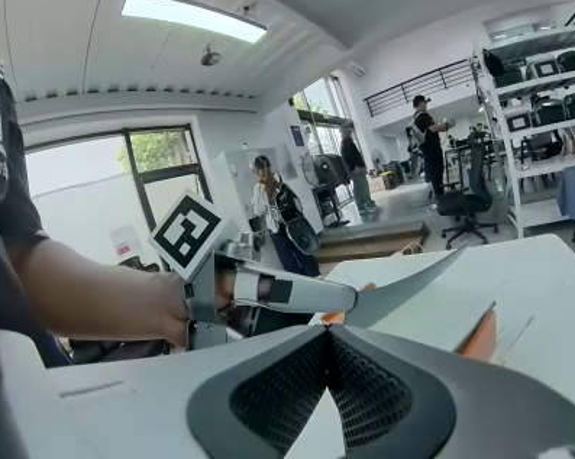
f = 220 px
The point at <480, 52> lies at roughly 108.9 centimeters from the camera.
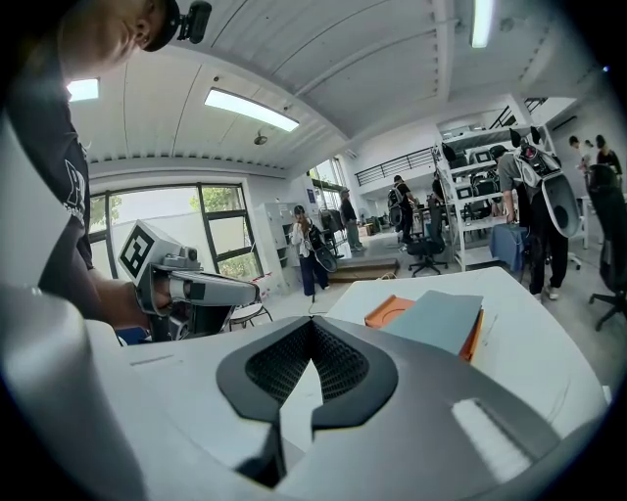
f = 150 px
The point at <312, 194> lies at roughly 453.0 centimeters from the camera.
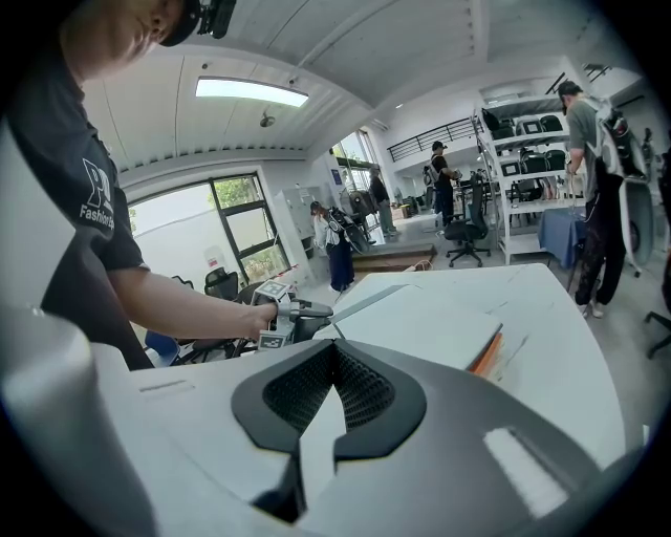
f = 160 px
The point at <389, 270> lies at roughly 252.4 centimeters from the camera.
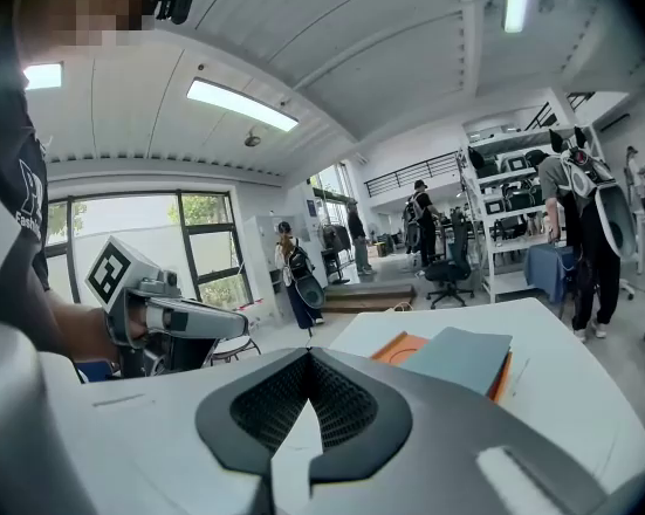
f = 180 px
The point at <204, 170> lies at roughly 232.1 centimeters from the camera.
